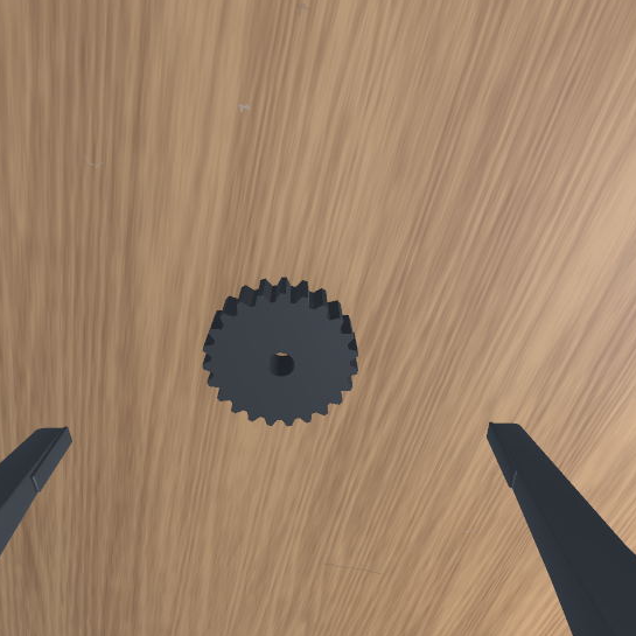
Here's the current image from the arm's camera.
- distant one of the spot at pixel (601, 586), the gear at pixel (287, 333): gear at pixel (287, 333)
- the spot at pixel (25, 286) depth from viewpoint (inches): 5.3
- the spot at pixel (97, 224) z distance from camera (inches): 5.0
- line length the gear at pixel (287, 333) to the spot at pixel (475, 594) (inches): 5.9
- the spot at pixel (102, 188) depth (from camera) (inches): 4.8
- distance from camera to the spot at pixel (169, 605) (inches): 7.8
